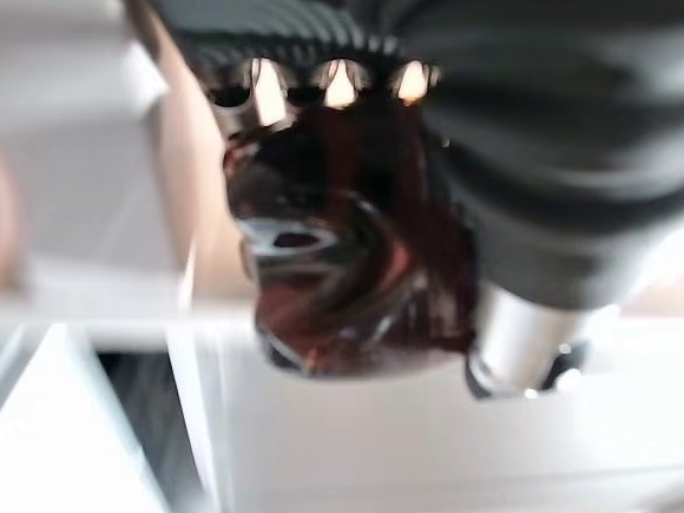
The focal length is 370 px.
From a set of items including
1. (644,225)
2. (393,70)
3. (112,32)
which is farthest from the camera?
(112,32)

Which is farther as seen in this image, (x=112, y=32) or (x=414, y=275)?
(x=112, y=32)

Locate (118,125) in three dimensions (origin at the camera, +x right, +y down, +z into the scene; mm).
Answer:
(-77, -45, 135)

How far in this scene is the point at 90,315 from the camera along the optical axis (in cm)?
16.4

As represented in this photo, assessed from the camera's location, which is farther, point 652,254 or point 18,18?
point 18,18

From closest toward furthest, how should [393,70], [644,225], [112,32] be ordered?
1. [644,225]
2. [393,70]
3. [112,32]

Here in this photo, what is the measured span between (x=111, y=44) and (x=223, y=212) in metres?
0.063

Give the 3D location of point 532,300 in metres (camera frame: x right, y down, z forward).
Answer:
(0.040, 0.009, 0.075)

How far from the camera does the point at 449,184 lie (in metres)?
0.068

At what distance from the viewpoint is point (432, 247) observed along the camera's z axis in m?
0.093

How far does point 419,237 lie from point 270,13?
0.054m

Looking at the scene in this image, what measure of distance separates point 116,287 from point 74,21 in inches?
3.69

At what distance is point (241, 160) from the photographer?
0.307ft

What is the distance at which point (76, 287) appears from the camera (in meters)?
0.159

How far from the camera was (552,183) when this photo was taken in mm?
54

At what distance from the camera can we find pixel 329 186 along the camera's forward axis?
9.1cm

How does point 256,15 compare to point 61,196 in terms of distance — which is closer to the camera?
point 256,15

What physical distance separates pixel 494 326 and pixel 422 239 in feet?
0.089

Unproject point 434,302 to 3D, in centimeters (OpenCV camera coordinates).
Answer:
(2.3, 1.2, 9.2)

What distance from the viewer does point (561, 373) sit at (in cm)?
9.1

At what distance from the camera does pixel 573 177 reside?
52mm

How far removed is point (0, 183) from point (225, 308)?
91 mm

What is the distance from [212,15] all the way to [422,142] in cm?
5.0
